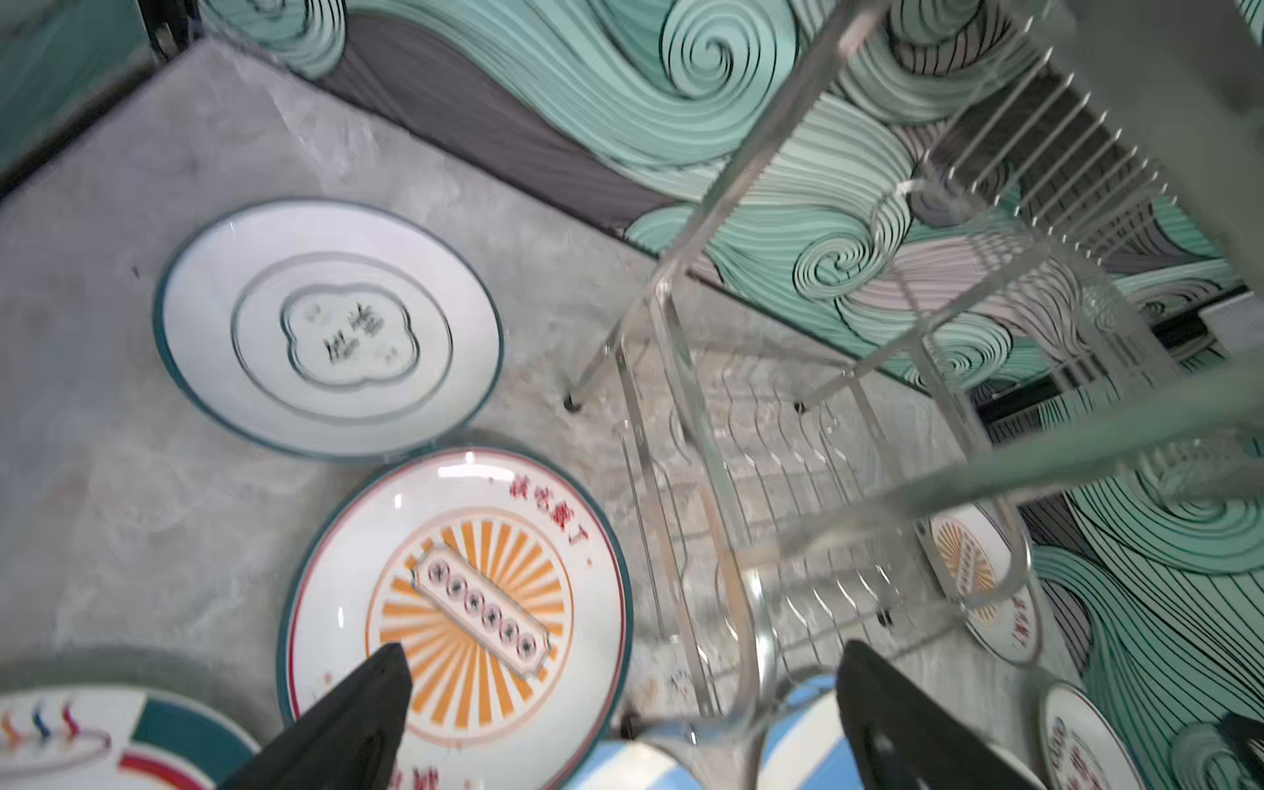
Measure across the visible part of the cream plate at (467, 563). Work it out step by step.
Actual size ≈ 19.7 cm
Edge pixels: (317, 542), (618, 692)
Apparent size = √((618 - 317)² + (692 - 542)²) = 336 px
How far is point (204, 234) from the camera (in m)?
0.282
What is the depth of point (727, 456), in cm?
45.4
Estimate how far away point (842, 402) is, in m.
0.608
